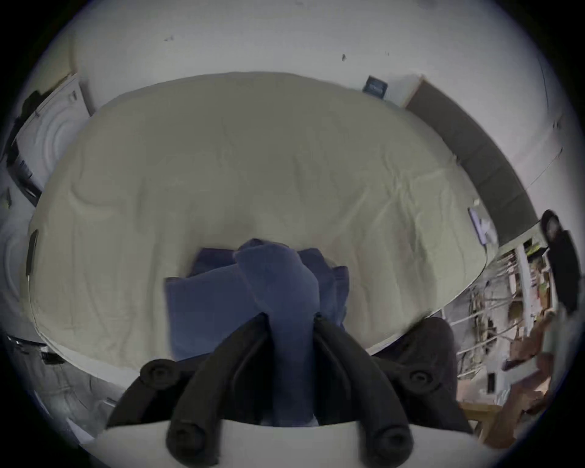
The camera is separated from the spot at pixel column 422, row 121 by 729 millimeters.
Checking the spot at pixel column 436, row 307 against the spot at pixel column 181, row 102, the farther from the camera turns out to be the spot at pixel column 181, row 102.
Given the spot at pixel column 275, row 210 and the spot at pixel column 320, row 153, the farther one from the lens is the spot at pixel column 320, row 153.
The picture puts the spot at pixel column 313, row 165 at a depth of 323 millimeters.
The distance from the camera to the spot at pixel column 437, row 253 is 311 millimeters.
